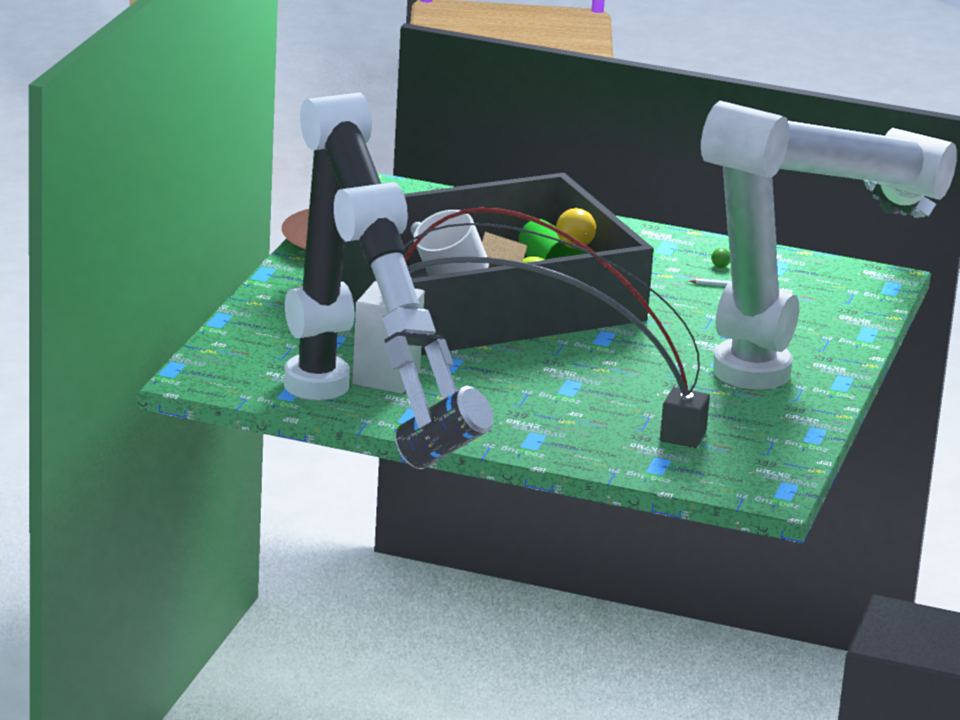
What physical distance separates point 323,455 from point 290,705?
0.903 metres

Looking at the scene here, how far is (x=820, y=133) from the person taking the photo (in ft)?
15.319

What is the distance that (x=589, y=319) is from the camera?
16.183 feet

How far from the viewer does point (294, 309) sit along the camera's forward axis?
15.237 feet

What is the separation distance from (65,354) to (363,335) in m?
0.440

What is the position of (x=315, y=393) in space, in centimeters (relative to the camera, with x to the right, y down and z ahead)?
(-23.1, 4.7, 466.8)

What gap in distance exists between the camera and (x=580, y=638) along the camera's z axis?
580.0cm

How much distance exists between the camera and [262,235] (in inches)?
217.26

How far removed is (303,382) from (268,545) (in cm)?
140.9

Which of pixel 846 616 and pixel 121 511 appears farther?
pixel 846 616

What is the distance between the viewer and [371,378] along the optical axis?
4.715 meters

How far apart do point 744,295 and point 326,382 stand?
60.9 cm

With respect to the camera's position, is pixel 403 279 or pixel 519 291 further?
pixel 519 291

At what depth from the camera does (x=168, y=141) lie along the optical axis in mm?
5015

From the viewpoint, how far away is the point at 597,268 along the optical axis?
16.074 feet

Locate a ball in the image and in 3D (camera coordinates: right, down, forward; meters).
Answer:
(720, 257), at (0.373, -0.159, 5.152)

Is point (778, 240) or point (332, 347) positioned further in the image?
point (778, 240)

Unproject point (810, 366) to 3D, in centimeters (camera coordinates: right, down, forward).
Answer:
(48.5, 1.0, 487.2)
